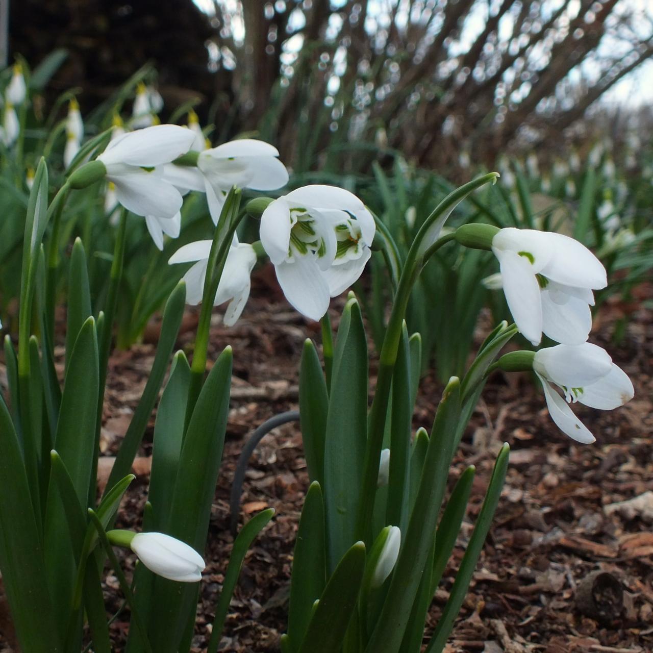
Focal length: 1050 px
less depth (the strap-shaped leaf seen at (346, 434) vs the white petal seen at (522, 294)) = The white petal.
additional distance the surface at (512, 559) beyond the surface at (351, 368) = 15.9 centimeters.
Euclidean distance the surface at (351, 374) to the drooping flower head seen at (317, 244) = 4.4 centimeters.
the drooping flower head seen at (317, 244) camera depth = 30.8 centimeters.
